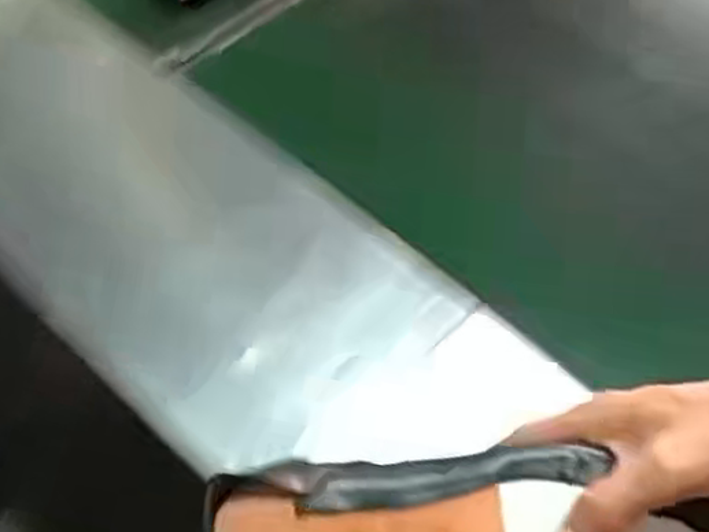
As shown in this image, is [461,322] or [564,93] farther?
[564,93]

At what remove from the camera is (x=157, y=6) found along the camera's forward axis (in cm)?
105.4

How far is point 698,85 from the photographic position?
43.34 inches

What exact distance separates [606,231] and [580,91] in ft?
0.746

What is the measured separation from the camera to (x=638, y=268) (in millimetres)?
1326

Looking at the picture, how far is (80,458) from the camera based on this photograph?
4.766 ft

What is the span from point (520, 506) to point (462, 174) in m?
0.906

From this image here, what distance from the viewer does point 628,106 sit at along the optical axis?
1161mm

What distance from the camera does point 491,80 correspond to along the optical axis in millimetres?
1197

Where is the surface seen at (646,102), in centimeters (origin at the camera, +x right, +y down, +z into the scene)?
(35.1, -19.7, 114.4)

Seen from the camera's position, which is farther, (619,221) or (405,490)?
(619,221)

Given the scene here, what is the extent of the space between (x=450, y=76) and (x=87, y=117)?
569 mm

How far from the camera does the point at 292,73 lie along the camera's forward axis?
1.222 metres

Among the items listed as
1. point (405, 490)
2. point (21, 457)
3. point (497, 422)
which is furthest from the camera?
point (21, 457)

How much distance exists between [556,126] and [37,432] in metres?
0.846

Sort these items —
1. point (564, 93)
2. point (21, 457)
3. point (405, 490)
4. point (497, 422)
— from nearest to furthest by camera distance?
point (405, 490) < point (497, 422) < point (564, 93) < point (21, 457)

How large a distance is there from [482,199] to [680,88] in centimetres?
31.7

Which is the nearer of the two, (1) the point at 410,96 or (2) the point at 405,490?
(2) the point at 405,490

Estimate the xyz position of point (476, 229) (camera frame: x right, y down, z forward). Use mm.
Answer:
(172, -51, 1353)

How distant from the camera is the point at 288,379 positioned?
2.470ft

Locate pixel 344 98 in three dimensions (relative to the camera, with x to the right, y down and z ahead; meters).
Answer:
(-0.010, -0.212, 1.242)

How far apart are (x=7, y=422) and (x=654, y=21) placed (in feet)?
3.345

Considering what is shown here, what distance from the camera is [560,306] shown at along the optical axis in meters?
1.387
